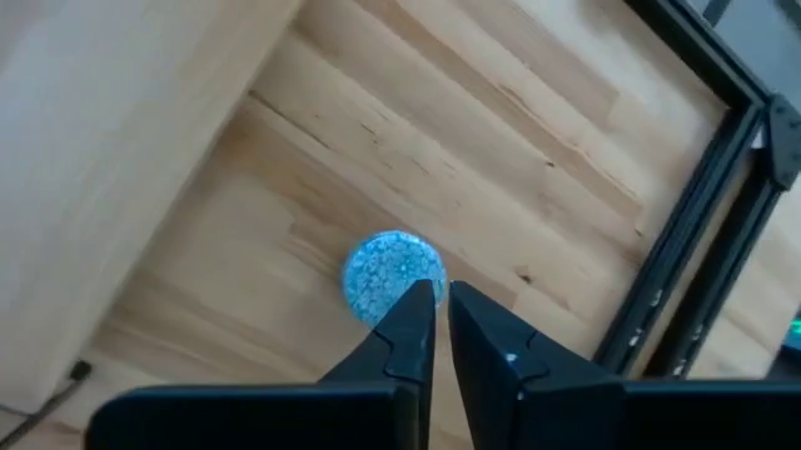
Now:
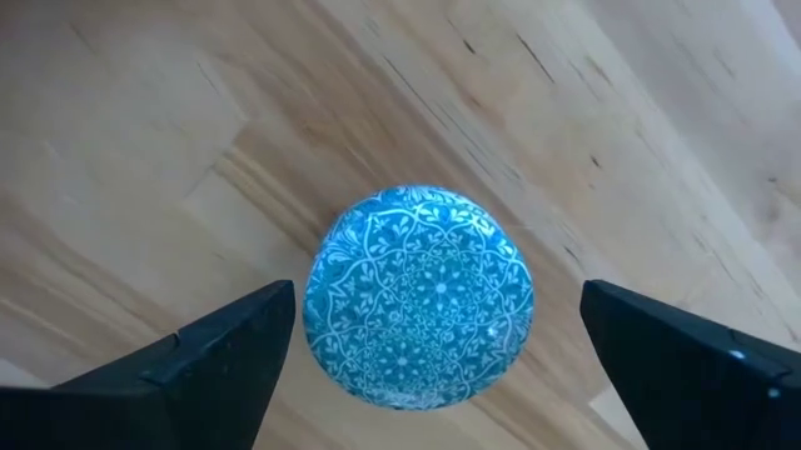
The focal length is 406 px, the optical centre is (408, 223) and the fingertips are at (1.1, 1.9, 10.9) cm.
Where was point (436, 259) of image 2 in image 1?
[398, 255]
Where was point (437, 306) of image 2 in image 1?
[403, 276]
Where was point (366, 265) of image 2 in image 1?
[371, 264]
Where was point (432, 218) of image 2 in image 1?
[393, 239]
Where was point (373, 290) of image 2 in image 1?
[376, 274]
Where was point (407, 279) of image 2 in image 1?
[389, 266]
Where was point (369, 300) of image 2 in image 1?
[375, 279]
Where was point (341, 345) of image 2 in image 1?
[366, 304]
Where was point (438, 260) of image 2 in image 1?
[399, 256]
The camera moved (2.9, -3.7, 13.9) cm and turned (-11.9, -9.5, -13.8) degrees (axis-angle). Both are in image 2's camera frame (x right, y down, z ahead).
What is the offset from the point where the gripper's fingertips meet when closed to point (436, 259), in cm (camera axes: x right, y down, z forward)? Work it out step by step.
Same point in image 1: (398, 255)
Lens distortion: small
Without the rotation = (398, 255) rotated by (11.9, 9.5, 13.8) degrees = (468, 176)
Parallax in y = 176 - 259 = -83 px
Pixels from centre = 176 - 223 = -47 px
Depth = (focal length * move down - pixels from centre * move ahead) / parallax = (406 * (-3.7) - (-47) * 13.9) / (-83) = (-1502.2 - (-653.3)) / (-83) = -848.9 / (-83) = 10.2 cm
Right of the camera = (x - centre x) * depth / focal length = (436 - 408) * 10.2 / 406 = 0.7 cm
Down from the camera = (y - centre y) * depth / focal length = (259 - 223) * 10.2 / 406 = 0.9 cm
From the fingertips = (right, down, depth) - fingertips = (0.7, 0.9, 10.2) - (1.1, 1.9, 10.9) = (-0.4, -1.0, -0.7) cm
Would closing now pinch that exact spot? maybe
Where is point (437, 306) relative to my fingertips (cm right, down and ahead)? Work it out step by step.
Same point in image 1: (403, 276)
Lens distortion: small
Without the rotation = (403, 276) rotated by (11.9, 9.5, 13.8) degrees = (468, 197)
Parallax in y = 197 - 306 = -109 px
Pixels from centre = 197 - 223 = -26 px
Depth = (focal length * move down - pixels from centre * move ahead) / parallax = (406 * (-3.7) - (-26) * 13.9) / (-109) = (-1502.2 - (-361.4)) / (-109) = -1140.8 / (-109) = 10.5 cm
Right of the camera = (x - centre x) * depth / focal length = (437 - 408) * 10.5 / 406 = 0.8 cm
Down from the camera = (y - centre y) * depth / focal length = (306 - 223) * 10.5 / 406 = 2.1 cm
From the fingertips = (right, down, depth) - fingertips = (0.8, 2.1, 10.5) - (1.1, 1.9, 10.9) = (-0.3, 0.2, -0.4) cm
Would closing now pinch that exact spot? yes
